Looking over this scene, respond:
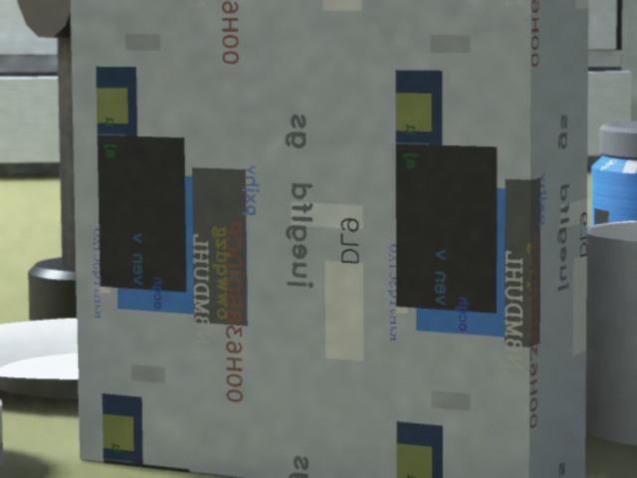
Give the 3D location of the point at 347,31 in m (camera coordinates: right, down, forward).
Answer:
(0.011, -0.076, 0.786)

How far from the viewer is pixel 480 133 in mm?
766

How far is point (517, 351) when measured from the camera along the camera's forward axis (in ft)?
2.52

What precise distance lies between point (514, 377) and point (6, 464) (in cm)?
21.7

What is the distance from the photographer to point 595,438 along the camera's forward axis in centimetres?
89.7

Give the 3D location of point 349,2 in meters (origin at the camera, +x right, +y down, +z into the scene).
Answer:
(0.011, -0.086, 0.784)

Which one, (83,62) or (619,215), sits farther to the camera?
(619,215)

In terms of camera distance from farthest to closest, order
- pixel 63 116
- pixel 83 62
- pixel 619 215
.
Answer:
pixel 63 116, pixel 619 215, pixel 83 62

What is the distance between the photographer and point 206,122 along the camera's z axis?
2.683 feet

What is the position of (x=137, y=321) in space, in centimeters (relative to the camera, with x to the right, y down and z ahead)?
(-7.1, 3.2, 84.2)

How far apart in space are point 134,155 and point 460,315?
5.83 inches

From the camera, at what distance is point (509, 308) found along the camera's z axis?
0.77 meters

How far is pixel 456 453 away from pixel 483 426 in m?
0.01

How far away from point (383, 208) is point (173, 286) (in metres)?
0.10

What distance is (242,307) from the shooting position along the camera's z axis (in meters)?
0.82

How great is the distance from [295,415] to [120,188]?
113 millimetres

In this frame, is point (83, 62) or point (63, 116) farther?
point (63, 116)

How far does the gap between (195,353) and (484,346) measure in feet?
0.40

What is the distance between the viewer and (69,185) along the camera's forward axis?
1.19m

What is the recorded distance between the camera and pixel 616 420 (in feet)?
2.92

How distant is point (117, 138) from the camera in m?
0.84

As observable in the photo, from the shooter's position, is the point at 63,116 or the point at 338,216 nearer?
the point at 338,216

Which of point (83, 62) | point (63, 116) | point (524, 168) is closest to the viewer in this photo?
point (524, 168)
